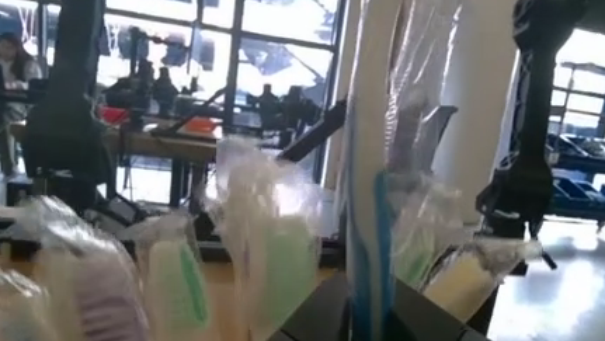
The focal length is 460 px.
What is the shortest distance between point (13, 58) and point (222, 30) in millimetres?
1708

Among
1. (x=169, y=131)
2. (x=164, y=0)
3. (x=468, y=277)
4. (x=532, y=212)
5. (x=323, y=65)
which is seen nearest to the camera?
(x=468, y=277)

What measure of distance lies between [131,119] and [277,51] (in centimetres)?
286.1

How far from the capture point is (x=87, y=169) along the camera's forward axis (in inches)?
21.01

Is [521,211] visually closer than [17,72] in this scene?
Yes

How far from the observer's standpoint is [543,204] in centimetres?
62.6

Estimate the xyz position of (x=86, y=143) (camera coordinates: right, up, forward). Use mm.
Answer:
(-242, 29, 522)

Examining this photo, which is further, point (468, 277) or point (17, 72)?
point (17, 72)

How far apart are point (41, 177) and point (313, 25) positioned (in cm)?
422.6

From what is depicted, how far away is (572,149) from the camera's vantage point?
408.4cm

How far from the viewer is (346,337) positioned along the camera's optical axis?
0.242ft

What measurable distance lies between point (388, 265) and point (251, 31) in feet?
14.89

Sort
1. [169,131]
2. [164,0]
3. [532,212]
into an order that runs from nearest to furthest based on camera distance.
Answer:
[532,212]
[169,131]
[164,0]

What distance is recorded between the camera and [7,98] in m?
3.57

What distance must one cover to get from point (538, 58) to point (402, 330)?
658 mm

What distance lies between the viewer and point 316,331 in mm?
71

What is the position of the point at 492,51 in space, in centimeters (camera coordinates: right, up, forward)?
(168.2, 105.3, 403.5)

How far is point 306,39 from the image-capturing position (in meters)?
4.49

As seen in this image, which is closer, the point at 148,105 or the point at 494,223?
the point at 494,223

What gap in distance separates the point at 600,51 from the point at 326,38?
8.452 ft

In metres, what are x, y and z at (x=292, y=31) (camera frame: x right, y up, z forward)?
(-0.088, 1.324, 4.471)

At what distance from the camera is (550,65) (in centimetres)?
62.4

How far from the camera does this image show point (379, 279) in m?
0.08
